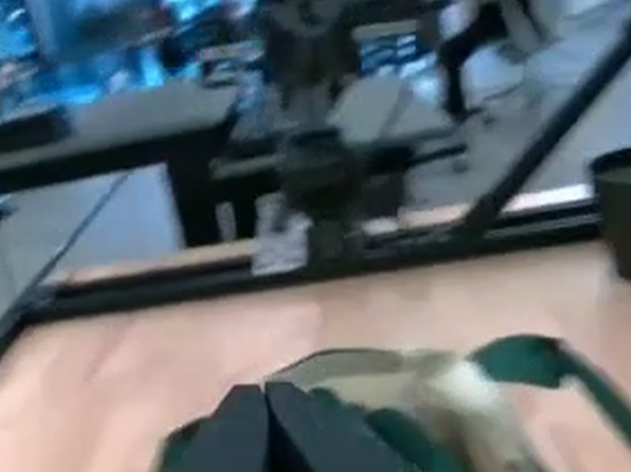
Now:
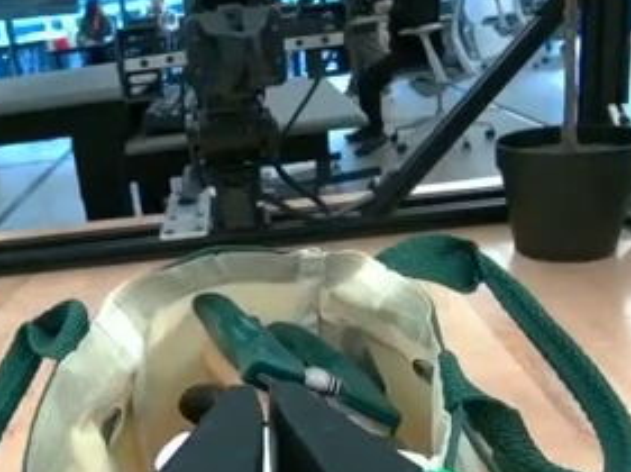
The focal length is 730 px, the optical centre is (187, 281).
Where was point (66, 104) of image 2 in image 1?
[159, 135]
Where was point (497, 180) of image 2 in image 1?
[590, 194]
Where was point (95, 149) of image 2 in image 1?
[186, 171]
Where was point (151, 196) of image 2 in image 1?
[241, 215]
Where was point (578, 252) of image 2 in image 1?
out of view
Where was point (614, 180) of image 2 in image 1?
out of view
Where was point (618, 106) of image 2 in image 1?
out of view
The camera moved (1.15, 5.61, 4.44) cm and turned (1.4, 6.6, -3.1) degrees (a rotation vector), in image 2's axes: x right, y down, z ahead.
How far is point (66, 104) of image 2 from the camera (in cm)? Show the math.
Match in image 1: (159, 135)
Lens distortion: small
Corrected for the turn = (159, 135) rotated by (-1.4, -6.6, 3.1) degrees = (82, 148)
Disparity in y = 148 - 104 = 44 px
Pixels from centre = 148 - 281 = -133 px
Depth = (focal length * move down - pixels from centre * move ahead) / disparity = (730 * 5.61 - (-133) * 4.44) / 44 = (4095.3 - (-590.52)) / 44 = 4685.82 / 44 = 106.5 cm
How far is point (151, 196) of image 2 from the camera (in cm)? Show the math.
Match in image 1: (241, 215)
Lens distortion: small
Corrected for the turn = (241, 215) rotated by (-1.4, -6.6, 3.1) degrees = (160, 234)
Disparity in y = 234 - 196 = 38 px
Pixels from centre = 234 - 281 = -47 px
Depth = (focal length * move down - pixels from centre * move ahead) / disparity = (730 * 5.61 - (-47) * 4.44) / 38 = (4095.3 - (-208.68)) / 38 = 4303.98 / 38 = 113.3 cm
